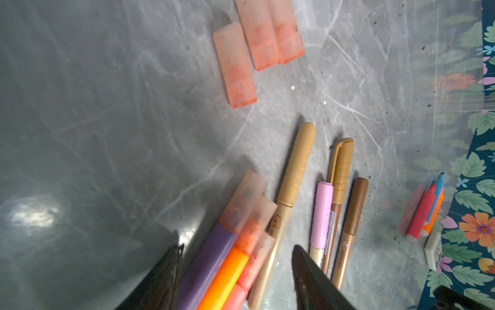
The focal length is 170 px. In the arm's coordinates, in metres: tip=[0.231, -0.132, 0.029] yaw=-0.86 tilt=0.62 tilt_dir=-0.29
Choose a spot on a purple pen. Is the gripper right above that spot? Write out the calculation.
Purple pen: pixel (198, 277)
Going straight down, the gripper lands at: (228, 248)
Offset right in the image ≈ -0.018 m
Offset up in the image ≈ -0.011 m
Image right, in the arm's axes = (cos(yaw), sin(yaw)) = (cos(-0.86), sin(-0.86)) = (0.652, -0.758)
Image up, in the arm's axes = (-sin(yaw), cos(yaw)) = (0.758, 0.652)
Move = offset right · image right + offset up · image up = -0.018 · (0.652, -0.758) + (-0.011) · (0.758, 0.652) = (-0.020, 0.006) m
Target = tip + move = (0.231, -0.132) + (-0.020, 0.006) = (0.211, -0.126) m
Length of the move = √((-0.020)² + 0.006²) = 0.021 m
Lined up (within 0.02 m)? 0.021 ≥ 0.02, so no
